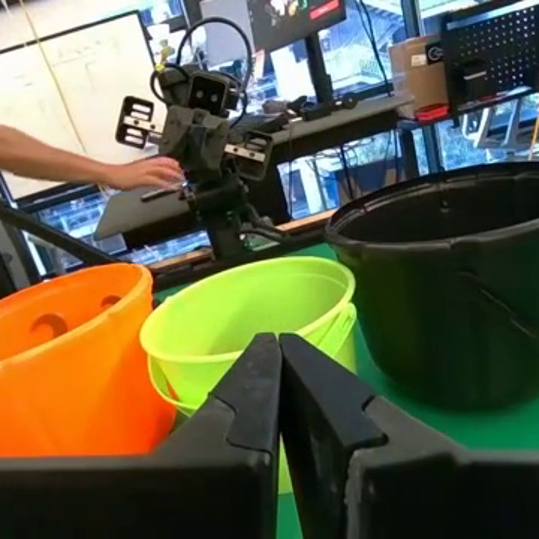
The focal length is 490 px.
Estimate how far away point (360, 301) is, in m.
0.340
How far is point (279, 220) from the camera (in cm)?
112.6
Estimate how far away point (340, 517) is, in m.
0.064
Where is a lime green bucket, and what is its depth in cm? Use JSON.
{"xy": [283, 294], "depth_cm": 38.7}
